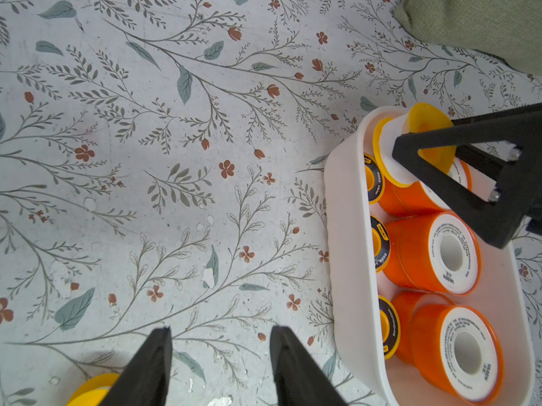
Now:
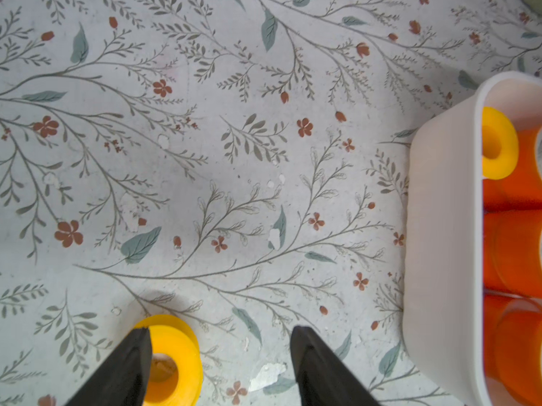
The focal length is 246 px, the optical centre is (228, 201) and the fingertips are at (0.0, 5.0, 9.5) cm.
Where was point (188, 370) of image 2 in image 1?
out of view
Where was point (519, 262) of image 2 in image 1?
[417, 263]
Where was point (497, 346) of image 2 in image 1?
[412, 339]
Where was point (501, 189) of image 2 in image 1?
[400, 199]
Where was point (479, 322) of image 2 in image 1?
[379, 330]
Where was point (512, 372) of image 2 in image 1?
[425, 363]
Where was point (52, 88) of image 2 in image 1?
out of view
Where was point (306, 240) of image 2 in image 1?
[238, 273]
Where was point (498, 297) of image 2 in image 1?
[412, 293]
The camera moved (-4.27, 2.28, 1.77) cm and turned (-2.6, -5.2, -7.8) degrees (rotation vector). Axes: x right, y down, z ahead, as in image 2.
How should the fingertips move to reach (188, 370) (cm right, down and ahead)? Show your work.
In image 1: out of view, so can't triangulate
Depth ≈ 15.1 cm
Right of the camera ≈ -2.4 cm
Down from the camera ≈ 9.7 cm
Offset = (right, down, depth) − fingertips = (-2.4, 9.7, 15.1) − (0.0, 5.0, 9.5) = (-2.4, 4.7, 5.6) cm
Is that point where the fingertips would close? no
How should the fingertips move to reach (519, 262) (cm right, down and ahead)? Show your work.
In image 1: (417, 263)
Lens distortion: small
With the camera's turn undone = (417, 263) rotated by (2.6, 5.2, 7.8) degrees = (442, 284)
Disparity in x = 442 − 519 = -77 px
Pixels from centre = 442 − 228 = 214 px
Depth = (focal length × move right − pixels from centre × move ahead) ÷ disparity = (246 × (-4.27) − 214 × 1.77) ÷ (-77) = (-1050.42 − 378.78) ÷ (-77) = -1429.2 ÷ (-77) = 18.6 cm
Right of the camera ≈ 22.1 cm
Down from the camera ≈ 4.3 cm
Offset = (right, down, depth) − fingertips = (22.1, 4.3, 18.6) − (0.0, 5.0, 9.5) = (22.1, -0.7, 9.1) cm
Is that point where the fingertips would close? no
